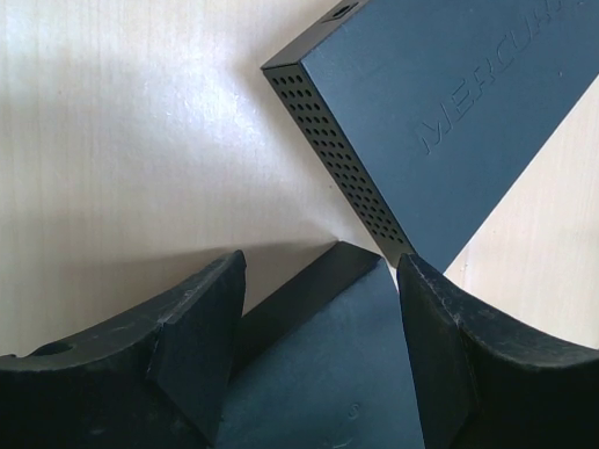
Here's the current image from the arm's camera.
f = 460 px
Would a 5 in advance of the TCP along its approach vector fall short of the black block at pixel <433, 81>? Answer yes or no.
No.

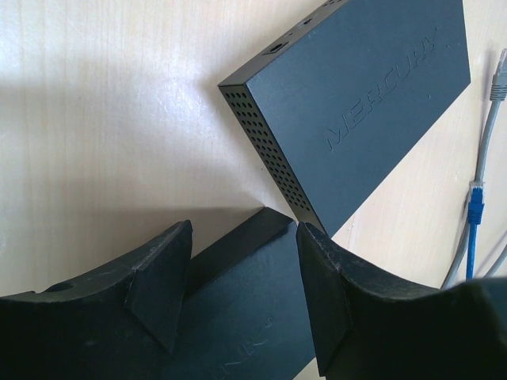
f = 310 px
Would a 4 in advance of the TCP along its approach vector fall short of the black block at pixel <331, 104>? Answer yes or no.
No.

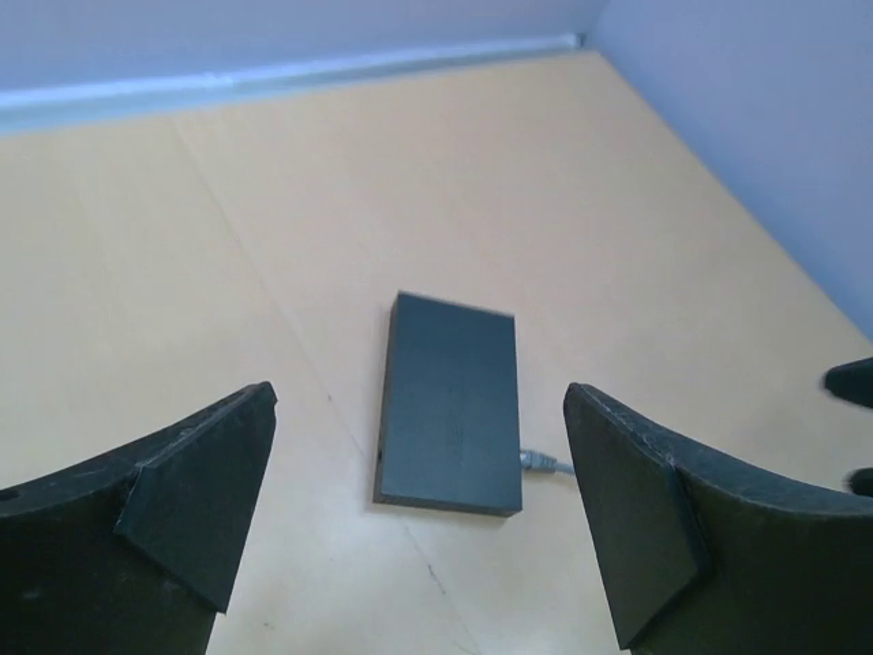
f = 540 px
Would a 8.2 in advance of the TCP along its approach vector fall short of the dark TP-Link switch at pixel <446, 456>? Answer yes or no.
No.

